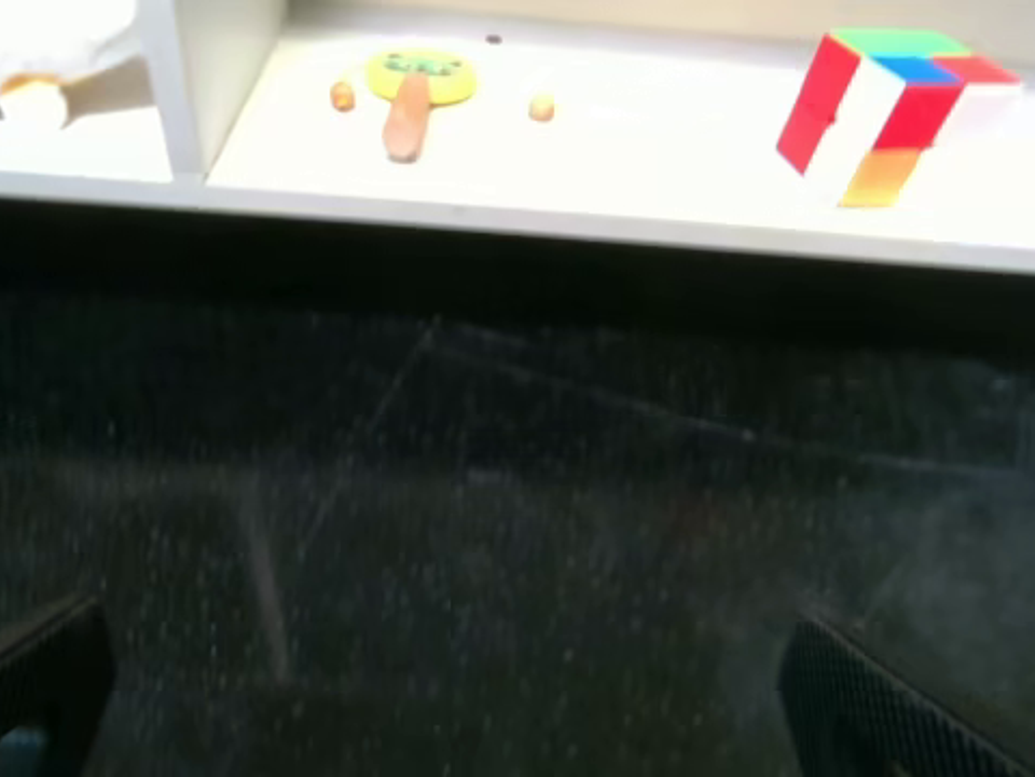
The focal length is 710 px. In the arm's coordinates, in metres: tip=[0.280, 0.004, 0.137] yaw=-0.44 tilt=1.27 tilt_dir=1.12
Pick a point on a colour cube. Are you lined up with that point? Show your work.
Colour cube: at (893, 113)
Spot straight below the gripper: below the image
Error right in the image ≈ 0.151 m
Error up in the image ≈ 0.197 m
Image right, in the arm's axes = (cos(yaw), sin(yaw)) = (cos(-0.44), sin(-0.44)) = (0.905, -0.426)
Image up, in the arm's axes = (-sin(yaw), cos(yaw)) = (0.426, 0.905)
Move = error right × image right + error up × image up = 0.151 × (0.905, -0.426) + 0.197 × (0.426, 0.905) = (0.221, 0.114) m
Goal = tip + move = (0.280, 0.004) + (0.221, 0.114) = (0.501, 0.118) m
Distance to move = √(0.221² + 0.114²) = 0.249 m
Lined up (within 0.02 m)? 0.249 ≥ 0.02, so no
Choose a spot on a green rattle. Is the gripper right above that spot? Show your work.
Green rattle: at (406, 91)
Spot straight below the gripper: below the image
Error right in the image ≈ -0.022 m
Error up in the image ≈ 0.254 m
Image right, in the arm's axes = (cos(yaw), sin(yaw)) = (cos(-0.44), sin(-0.44)) = (0.905, -0.426)
Image up, in the arm's axes = (-sin(yaw), cos(yaw)) = (0.426, 0.905)
Move = error right × image right + error up × image up = -0.022 × (0.905, -0.426) + 0.254 × (0.426, 0.905) = (0.088, 0.239) m
Goal = tip + move = (0.280, 0.004) + (0.088, 0.239) = (0.368, 0.243) m
Distance to move = √(0.088² + 0.239²) = 0.255 m
Lined up (within 0.02 m)? 0.255 ≥ 0.02, so no
